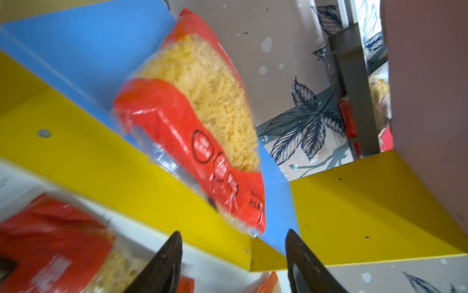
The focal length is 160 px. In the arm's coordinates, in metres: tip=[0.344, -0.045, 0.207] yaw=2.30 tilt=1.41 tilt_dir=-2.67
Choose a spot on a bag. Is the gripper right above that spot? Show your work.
Bag: pixel (182, 107)
Spot straight below the gripper: (101, 267)
Gap right in the picture ≈ -0.055 m (measured parallel to the ground, though from here the point appears right of the landing spot)
Gap up in the picture ≈ 0.055 m
Picture right, in the arm's axes = (cos(yaw), sin(yaw)) = (cos(2.30), sin(2.30)) = (-0.666, 0.746)
Picture up, in the arm's axes = (-sin(yaw), cos(yaw)) = (-0.746, -0.666)
Move = gap right × picture right + gap up × picture up = -0.055 × (-0.666, 0.746) + 0.055 × (-0.746, -0.666) = (-0.004, -0.078) m
New position = tip + move = (0.344, -0.045) + (-0.004, -0.078) = (0.340, -0.123) m
Length of the move = √((-0.004)² + (-0.078)²) = 0.078 m
Lined up (within 0.02 m)? 0.078 ≥ 0.02, so no
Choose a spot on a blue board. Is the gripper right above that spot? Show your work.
Blue board: pixel (82, 47)
Spot straight below the gripper: (101, 267)
Gap right in the picture ≈ -0.113 m
Gap up in the picture ≈ 0.089 m
Picture right, in the arm's axes = (cos(yaw), sin(yaw)) = (cos(2.30), sin(2.30)) = (-0.666, 0.746)
Picture up, in the arm's axes = (-sin(yaw), cos(yaw)) = (-0.746, -0.666)
Move = gap right × picture right + gap up × picture up = -0.113 × (-0.666, 0.746) + 0.089 × (-0.746, -0.666) = (0.009, -0.144) m
New position = tip + move = (0.344, -0.045) + (0.009, -0.144) = (0.353, -0.189) m
Length of the move = √(0.009² + (-0.144)²) = 0.144 m
Lined up (within 0.02 m)? 0.144 ≥ 0.02, so no
